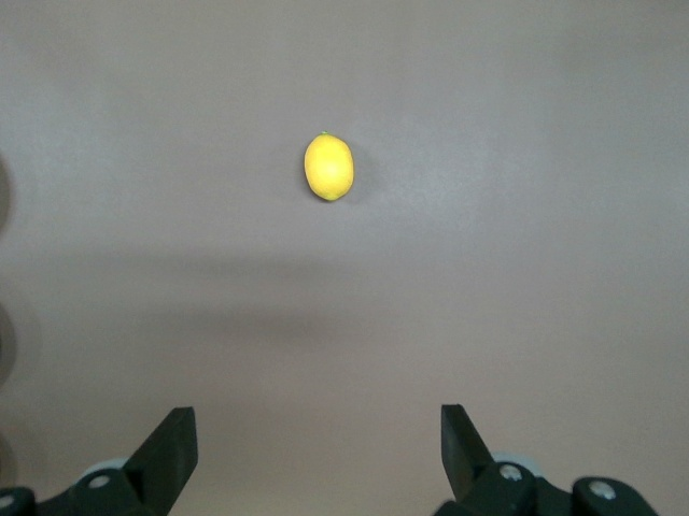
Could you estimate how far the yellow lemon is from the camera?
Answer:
Roughly 52.7 cm.
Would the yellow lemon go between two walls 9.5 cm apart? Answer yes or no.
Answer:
Yes.
